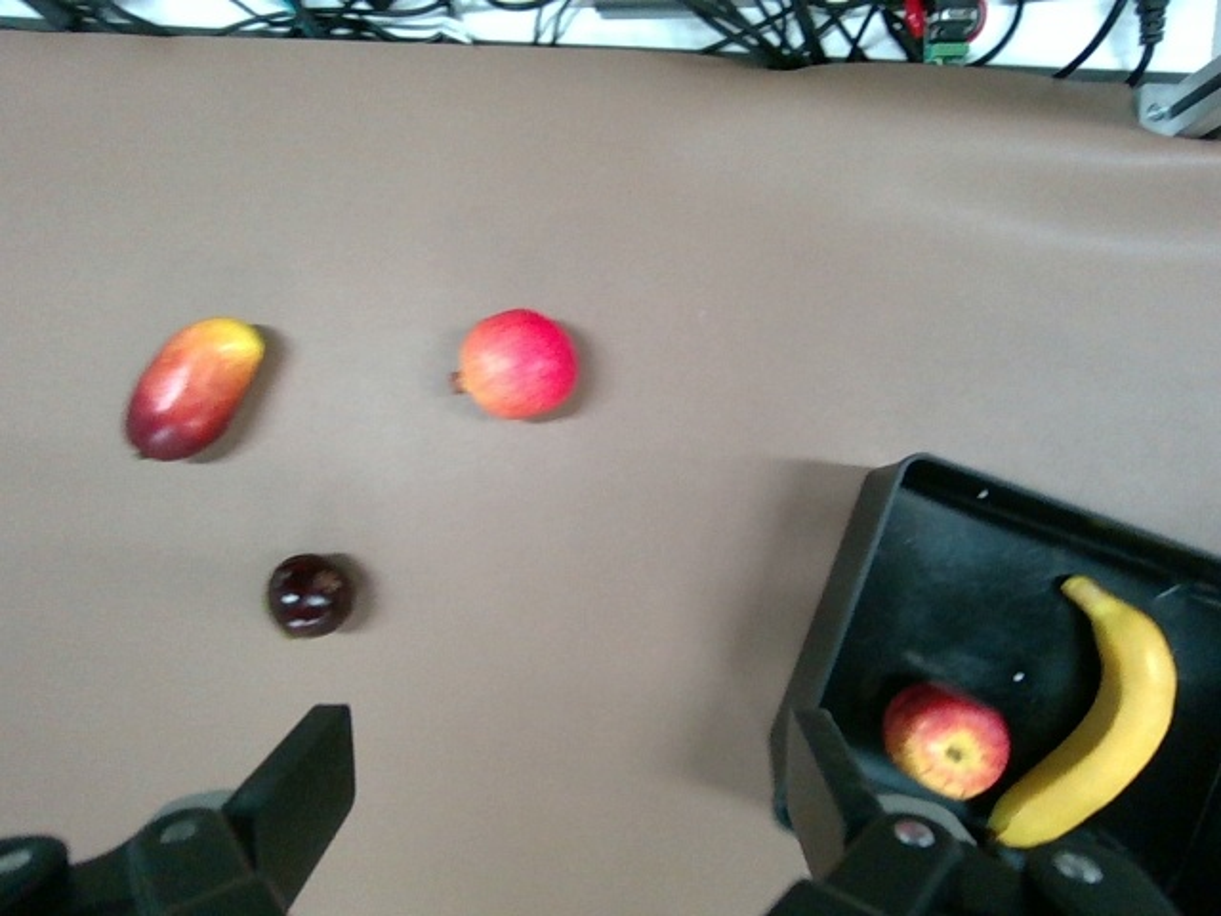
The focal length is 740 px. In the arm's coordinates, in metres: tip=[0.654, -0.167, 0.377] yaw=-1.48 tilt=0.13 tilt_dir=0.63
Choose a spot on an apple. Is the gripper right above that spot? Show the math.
Apple: pixel (947, 739)
Where the gripper would land: (638, 561)
Gap right in the image ≈ 0.196 m
Gap up in the image ≈ -0.110 m
Image right, in the arm's axes = (cos(yaw), sin(yaw)) = (cos(-1.48), sin(-1.48)) = (0.091, -0.996)
Image up, in the arm's axes = (-sin(yaw), cos(yaw)) = (0.996, 0.091)
Move = gap right * image right + gap up * image up = 0.196 * (0.091, -0.996) + (-0.110) * (0.996, 0.091) = (-0.092, -0.205) m
New position = tip + move = (0.654, -0.167) + (-0.092, -0.205) = (0.562, -0.372) m
Distance to move = sqrt((-0.092)^2 + (-0.205)^2) = 0.225 m
Lined up (within 0.02 m)? 0.225 >= 0.02, so no
